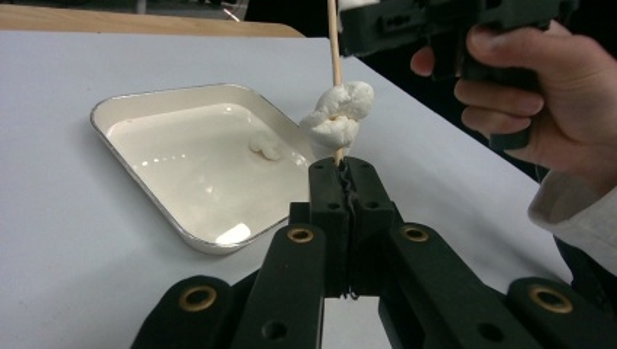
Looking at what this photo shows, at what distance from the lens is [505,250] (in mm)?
309

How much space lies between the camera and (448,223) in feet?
1.01

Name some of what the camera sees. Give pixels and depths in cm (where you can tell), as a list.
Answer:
- white tray (102, 122): 21.8 cm
- thin wooden skewer (335, 44)

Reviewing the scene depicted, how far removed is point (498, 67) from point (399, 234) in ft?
0.57

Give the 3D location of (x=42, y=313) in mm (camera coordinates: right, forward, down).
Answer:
(-116, 137, 61)

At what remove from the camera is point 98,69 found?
0.28m

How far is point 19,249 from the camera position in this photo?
152mm

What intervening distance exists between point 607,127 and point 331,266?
21.2 cm

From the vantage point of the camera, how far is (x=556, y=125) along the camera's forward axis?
8.11 inches

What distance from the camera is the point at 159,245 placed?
7.09 inches

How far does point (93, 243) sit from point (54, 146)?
0.08m

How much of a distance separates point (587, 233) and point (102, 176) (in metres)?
0.33

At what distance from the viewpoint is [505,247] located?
31.3 centimetres

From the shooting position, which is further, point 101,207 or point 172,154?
point 172,154

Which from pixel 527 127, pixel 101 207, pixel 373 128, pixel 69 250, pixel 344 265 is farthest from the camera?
pixel 373 128

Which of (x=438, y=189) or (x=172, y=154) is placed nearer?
(x=172, y=154)

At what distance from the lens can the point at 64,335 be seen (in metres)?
0.14

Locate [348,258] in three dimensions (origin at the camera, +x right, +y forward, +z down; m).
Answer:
(0.011, 0.084, 0.022)
